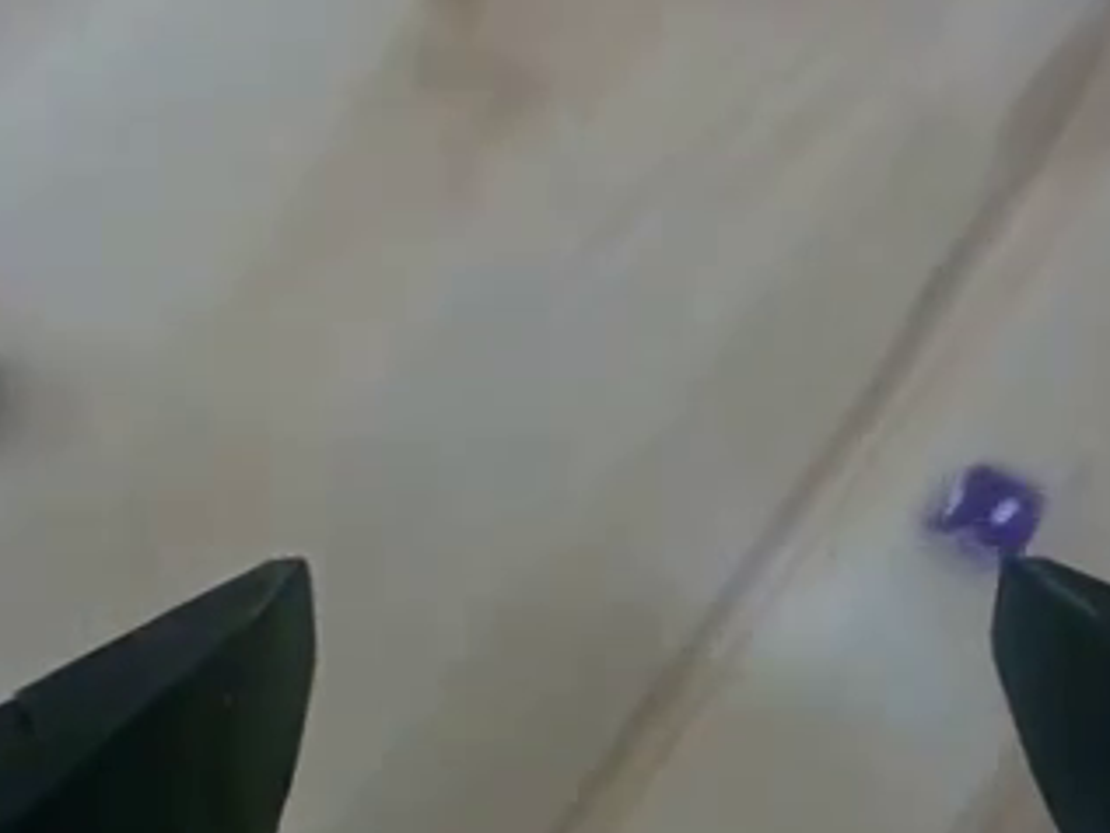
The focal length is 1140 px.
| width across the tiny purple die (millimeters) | 18 |
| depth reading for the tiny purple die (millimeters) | 208 |
